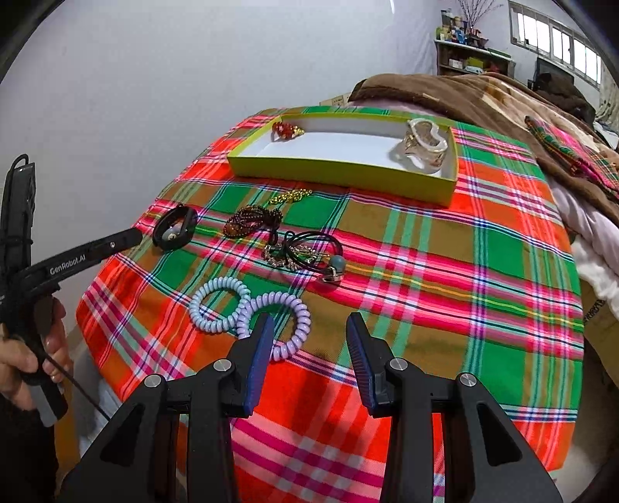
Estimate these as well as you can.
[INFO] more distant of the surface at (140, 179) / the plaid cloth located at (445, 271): the surface at (140, 179)
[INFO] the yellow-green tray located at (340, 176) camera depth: 9.2 inches
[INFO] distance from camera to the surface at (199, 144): 32.3 inches
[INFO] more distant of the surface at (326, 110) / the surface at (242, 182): the surface at (326, 110)
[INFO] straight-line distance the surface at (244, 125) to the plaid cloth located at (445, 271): 18.6 inches
